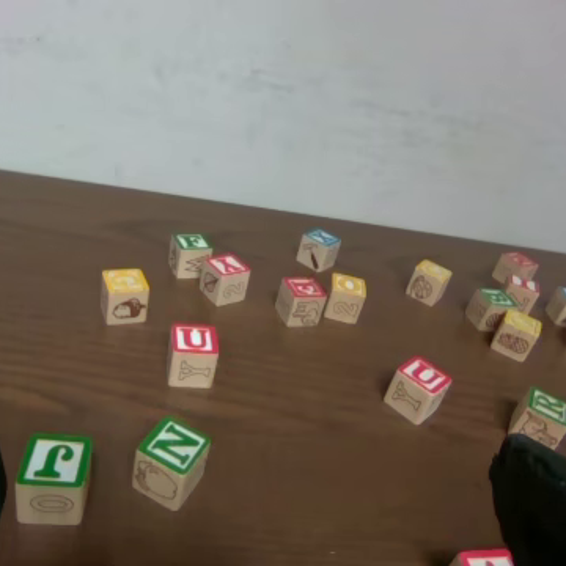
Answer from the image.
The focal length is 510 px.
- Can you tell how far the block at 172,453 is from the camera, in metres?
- 0.259 m
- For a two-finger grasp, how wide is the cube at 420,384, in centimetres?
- 3.6 cm
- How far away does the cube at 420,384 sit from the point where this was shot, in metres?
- 0.345 m
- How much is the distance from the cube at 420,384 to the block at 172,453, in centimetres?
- 17.9 cm
